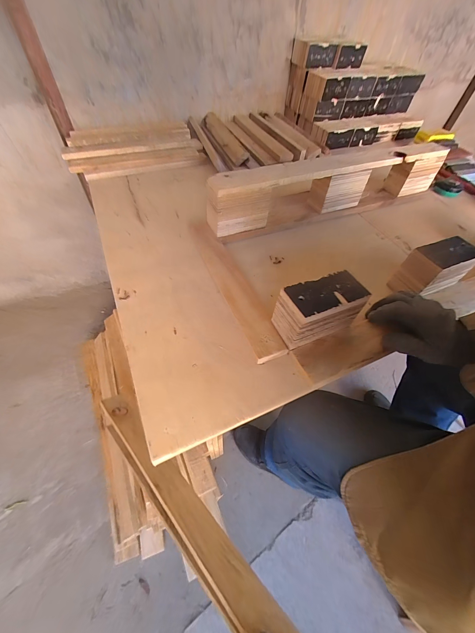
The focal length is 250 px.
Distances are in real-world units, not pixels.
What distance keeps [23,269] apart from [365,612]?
1574 mm

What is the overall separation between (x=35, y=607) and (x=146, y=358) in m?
0.791

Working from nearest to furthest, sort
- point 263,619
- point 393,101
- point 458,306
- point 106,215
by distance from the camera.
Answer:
1. point 263,619
2. point 458,306
3. point 106,215
4. point 393,101

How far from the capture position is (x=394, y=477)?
33.5 cm

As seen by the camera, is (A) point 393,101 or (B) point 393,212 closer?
(B) point 393,212

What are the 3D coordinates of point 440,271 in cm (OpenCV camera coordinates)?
(33.6, -7.5, 41.7)

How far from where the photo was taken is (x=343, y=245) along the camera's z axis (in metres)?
0.590

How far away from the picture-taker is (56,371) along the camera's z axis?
3.188 ft

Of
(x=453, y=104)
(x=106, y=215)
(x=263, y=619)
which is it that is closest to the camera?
(x=263, y=619)

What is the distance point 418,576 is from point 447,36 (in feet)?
7.168

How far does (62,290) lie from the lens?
1146 millimetres

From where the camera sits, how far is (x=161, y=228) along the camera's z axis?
553 millimetres

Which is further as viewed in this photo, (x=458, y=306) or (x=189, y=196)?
(x=189, y=196)

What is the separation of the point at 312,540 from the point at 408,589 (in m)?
0.535

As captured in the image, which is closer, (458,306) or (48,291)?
(458,306)

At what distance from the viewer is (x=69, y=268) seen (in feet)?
3.592

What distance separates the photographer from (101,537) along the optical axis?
2.284 ft

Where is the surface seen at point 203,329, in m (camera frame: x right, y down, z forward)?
(-0.056, 0.021, 0.414)

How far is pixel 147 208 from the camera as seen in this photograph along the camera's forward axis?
0.598 metres

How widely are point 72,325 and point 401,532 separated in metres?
1.227

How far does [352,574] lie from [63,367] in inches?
45.85

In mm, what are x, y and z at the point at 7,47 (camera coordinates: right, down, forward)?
(-538, -630, 590)

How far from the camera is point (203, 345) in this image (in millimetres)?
393
